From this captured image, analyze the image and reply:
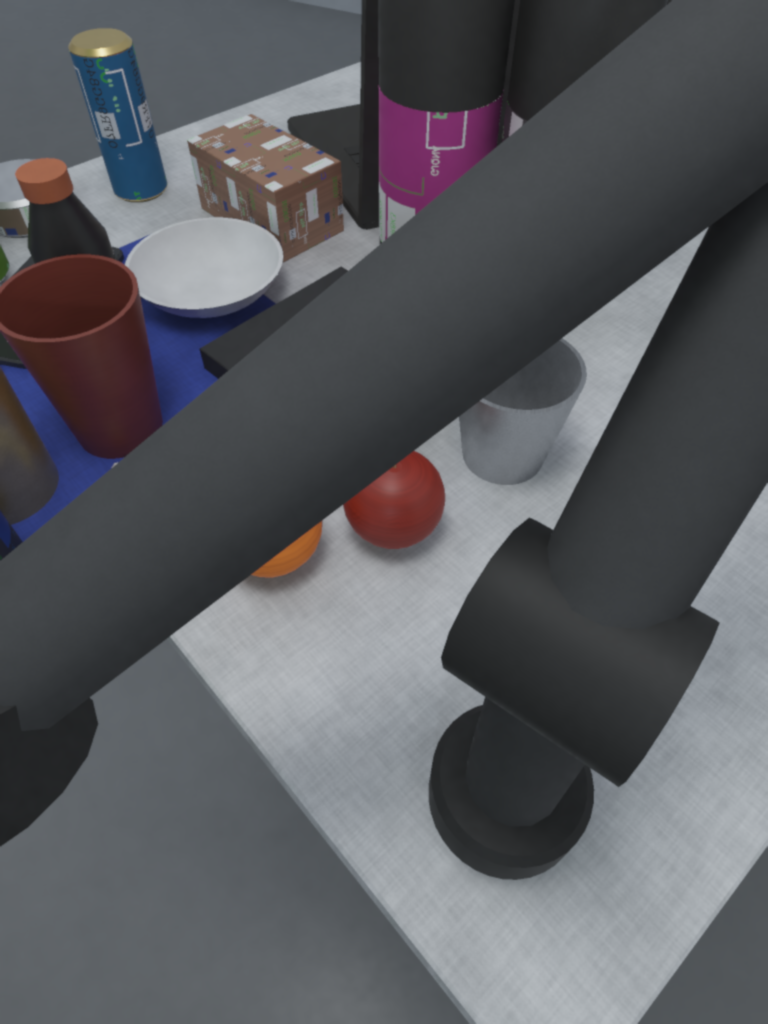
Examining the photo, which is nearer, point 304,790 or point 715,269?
point 715,269

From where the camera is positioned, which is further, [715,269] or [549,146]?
[715,269]

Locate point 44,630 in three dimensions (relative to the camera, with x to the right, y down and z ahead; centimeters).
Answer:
(-8.3, 2.9, 17.5)

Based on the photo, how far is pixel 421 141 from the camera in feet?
1.616

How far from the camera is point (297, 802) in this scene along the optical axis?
375mm

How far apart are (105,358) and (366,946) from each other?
3.362 ft

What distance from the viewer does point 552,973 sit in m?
0.313

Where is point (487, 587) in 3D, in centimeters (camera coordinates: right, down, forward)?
(3.0, 2.2, 20.8)

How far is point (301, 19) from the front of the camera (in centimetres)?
337.3

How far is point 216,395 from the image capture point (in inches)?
6.63

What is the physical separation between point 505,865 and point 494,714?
10.2 centimetres

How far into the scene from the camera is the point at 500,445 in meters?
0.443

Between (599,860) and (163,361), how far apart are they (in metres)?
0.449

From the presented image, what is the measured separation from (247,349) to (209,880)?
0.963m

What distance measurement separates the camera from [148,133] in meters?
0.657

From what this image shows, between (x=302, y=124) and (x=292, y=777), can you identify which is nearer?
(x=292, y=777)

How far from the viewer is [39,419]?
0.516 m

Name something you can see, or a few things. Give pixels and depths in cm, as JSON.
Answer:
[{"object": "can", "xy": [119, 113], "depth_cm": 62.9}, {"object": "cup", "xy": [93, 362], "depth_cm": 41.7}]
